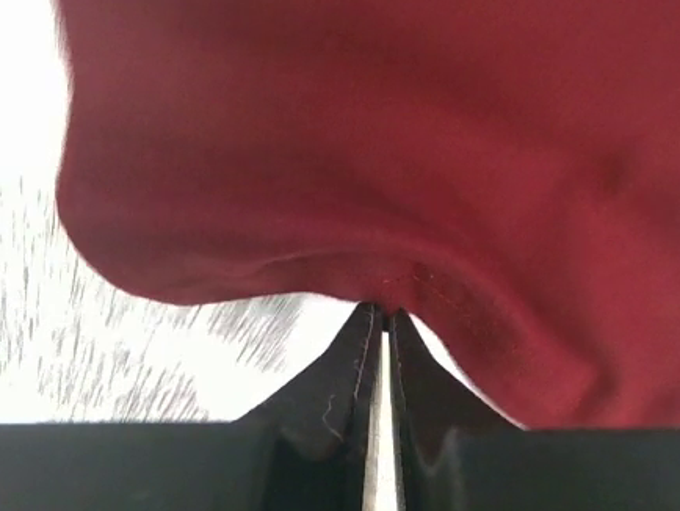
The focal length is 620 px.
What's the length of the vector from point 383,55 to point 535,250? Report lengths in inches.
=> Around 2.4 in.
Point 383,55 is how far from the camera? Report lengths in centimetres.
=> Around 14.1 cm.
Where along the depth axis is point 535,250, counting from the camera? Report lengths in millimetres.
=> Around 156 mm.
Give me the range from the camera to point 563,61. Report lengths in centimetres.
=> Around 13.6 cm.
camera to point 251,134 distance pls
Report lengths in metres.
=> Around 0.153 m.
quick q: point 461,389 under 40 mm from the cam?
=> No.
